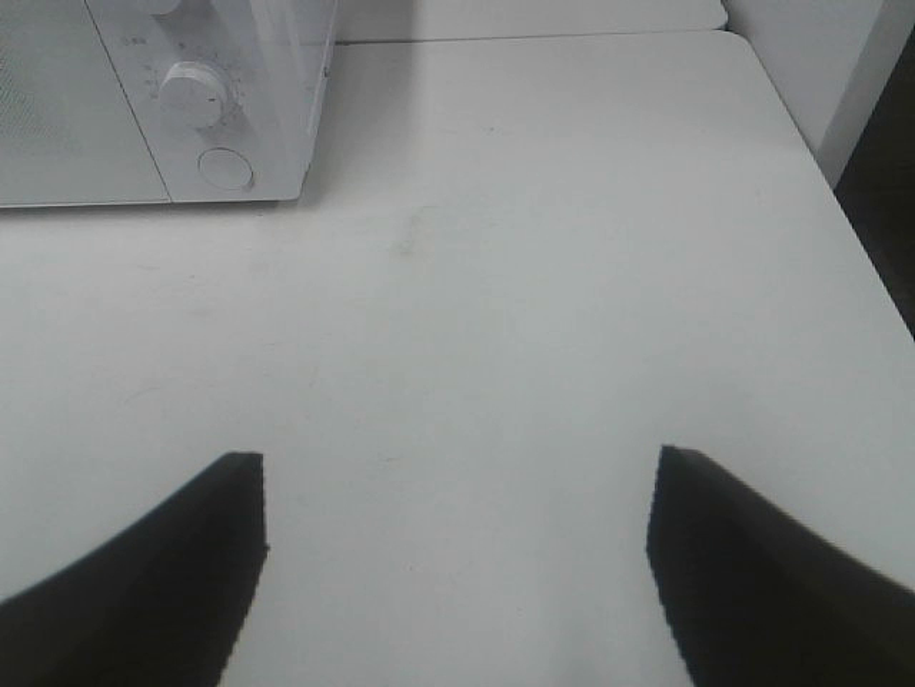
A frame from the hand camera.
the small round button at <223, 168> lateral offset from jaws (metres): left by 0.15
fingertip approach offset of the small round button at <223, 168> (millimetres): 399
